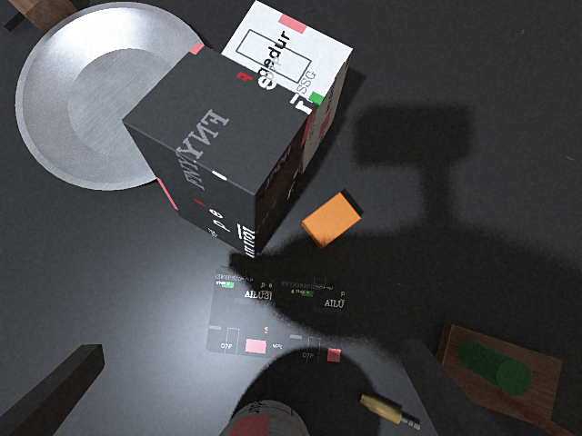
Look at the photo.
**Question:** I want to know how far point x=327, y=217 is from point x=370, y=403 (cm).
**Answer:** 11.5

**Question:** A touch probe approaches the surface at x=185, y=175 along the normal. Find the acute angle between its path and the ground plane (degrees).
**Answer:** 15

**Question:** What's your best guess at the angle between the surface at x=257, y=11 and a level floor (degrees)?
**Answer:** 0

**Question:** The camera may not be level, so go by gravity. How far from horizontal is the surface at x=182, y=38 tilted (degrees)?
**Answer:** 34

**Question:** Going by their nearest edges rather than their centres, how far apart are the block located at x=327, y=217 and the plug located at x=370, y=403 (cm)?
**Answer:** 9.2

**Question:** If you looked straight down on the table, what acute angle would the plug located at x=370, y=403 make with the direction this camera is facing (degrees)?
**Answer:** 60

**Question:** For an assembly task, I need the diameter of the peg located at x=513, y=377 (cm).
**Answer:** 1.7

